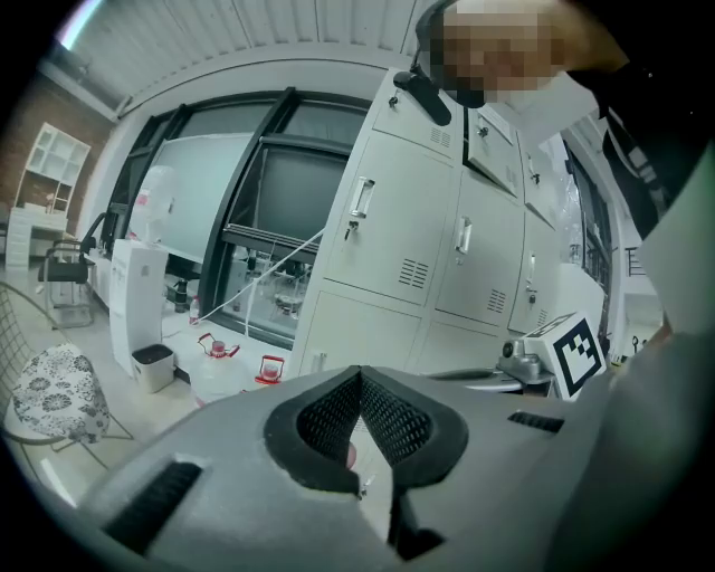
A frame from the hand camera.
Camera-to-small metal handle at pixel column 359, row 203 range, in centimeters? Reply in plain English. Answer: Approximately 38.7cm.
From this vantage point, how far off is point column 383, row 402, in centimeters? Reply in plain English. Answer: Maybe 7.4cm.
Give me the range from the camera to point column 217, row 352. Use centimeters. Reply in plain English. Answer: Depth: 62.8cm.
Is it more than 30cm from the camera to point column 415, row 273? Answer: yes
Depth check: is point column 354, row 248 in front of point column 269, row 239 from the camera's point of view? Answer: yes
